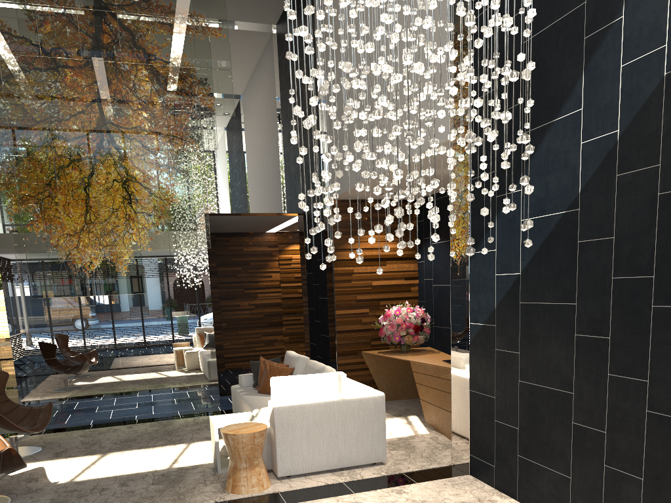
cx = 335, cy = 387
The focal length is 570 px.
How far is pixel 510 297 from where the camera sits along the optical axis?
4.07m

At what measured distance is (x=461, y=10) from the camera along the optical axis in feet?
8.44

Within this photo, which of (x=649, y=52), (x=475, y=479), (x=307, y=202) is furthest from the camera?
(x=307, y=202)

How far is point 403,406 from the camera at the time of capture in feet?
25.0

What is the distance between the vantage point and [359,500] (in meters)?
4.37

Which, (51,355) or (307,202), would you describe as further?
(307,202)

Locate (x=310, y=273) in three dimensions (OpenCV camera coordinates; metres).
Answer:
(-0.40, -1.79, 8.87)

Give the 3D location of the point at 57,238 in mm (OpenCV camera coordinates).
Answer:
(-3475, -1868, 7076)

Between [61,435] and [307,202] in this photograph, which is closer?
[61,435]

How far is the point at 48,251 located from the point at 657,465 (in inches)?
276

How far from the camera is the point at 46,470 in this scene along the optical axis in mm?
5492

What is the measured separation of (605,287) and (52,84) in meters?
6.84

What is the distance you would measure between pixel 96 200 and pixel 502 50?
17.4ft

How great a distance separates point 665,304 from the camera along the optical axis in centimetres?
286

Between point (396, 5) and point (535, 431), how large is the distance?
272 cm

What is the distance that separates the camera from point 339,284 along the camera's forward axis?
309 inches

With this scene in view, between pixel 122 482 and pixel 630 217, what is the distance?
4.39 metres

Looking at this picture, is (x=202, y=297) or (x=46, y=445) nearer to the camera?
(x=46, y=445)

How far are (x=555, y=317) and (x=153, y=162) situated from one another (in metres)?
5.78

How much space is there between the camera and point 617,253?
3117 mm

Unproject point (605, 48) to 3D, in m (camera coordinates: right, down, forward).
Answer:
(1.46, -1.84, 3.06)

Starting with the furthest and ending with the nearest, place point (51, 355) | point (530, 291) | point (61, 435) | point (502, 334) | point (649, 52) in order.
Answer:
point (51, 355) → point (61, 435) → point (502, 334) → point (530, 291) → point (649, 52)

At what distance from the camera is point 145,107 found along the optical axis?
23.5 ft
